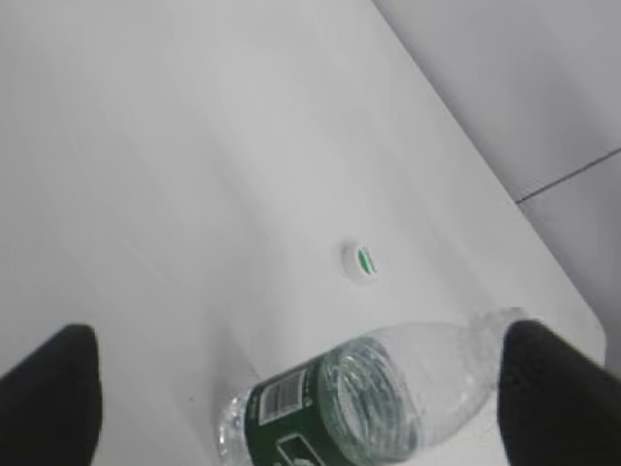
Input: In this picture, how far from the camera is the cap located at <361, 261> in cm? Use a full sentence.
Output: From the viewpoint of this photo, the cap located at <361, 261> is 53.8 cm away.
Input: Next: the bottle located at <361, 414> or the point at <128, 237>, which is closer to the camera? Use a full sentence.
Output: Of the bottle located at <361, 414> and the point at <128, 237>, the lower depth value goes to the bottle located at <361, 414>.
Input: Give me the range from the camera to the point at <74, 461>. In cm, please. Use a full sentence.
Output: In camera coordinates, the point at <74, 461> has a depth of 10.4 cm.
